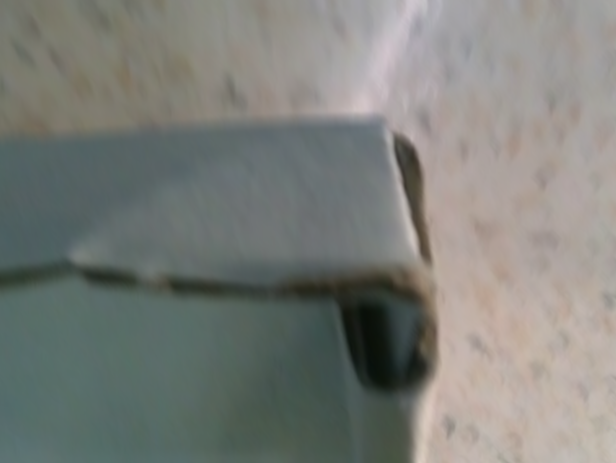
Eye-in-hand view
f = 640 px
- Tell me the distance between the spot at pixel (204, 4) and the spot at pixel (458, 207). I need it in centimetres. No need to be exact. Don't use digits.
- Six centimetres.
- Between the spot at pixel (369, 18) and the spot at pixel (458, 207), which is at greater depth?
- The spot at pixel (458, 207).
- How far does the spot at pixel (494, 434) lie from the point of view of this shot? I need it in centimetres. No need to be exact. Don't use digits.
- Sixteen centimetres.
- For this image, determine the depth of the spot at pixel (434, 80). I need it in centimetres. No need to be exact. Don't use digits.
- Ten centimetres.
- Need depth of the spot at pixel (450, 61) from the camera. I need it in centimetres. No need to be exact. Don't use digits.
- Ten centimetres.
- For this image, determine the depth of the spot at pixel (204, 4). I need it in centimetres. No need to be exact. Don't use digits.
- Nine centimetres.
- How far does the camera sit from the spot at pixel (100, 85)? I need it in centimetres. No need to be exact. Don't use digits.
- Nine centimetres.
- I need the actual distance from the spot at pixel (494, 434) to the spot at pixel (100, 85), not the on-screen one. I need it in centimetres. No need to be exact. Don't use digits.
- Twelve centimetres.
